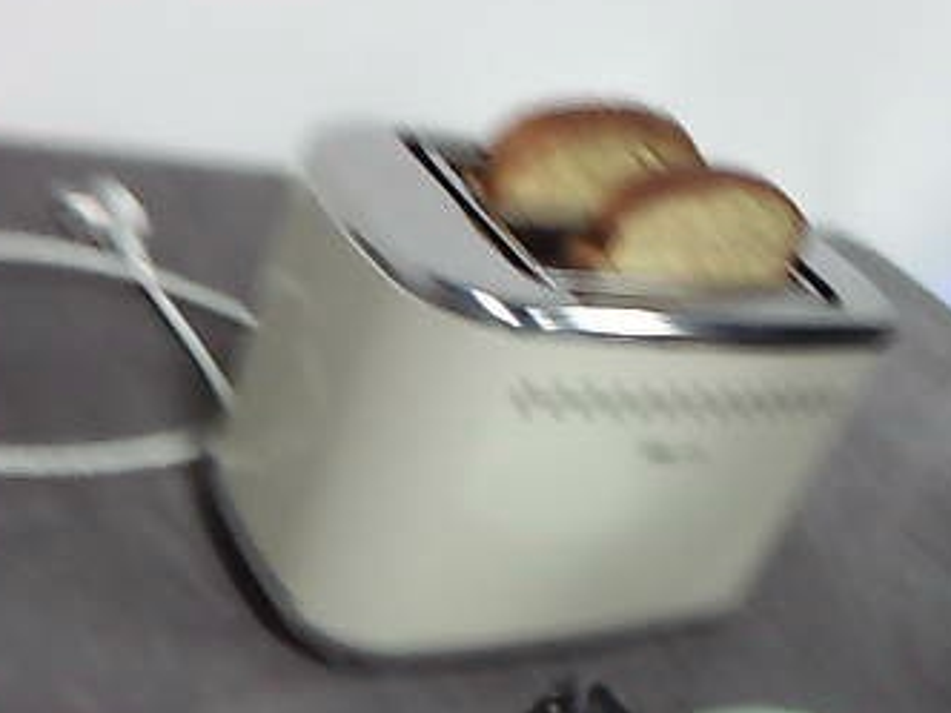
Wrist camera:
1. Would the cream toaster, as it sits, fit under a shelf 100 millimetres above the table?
no
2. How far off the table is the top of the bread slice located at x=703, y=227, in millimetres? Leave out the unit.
219
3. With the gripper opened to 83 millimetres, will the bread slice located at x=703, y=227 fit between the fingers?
yes
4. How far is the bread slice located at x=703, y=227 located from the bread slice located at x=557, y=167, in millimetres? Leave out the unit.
61
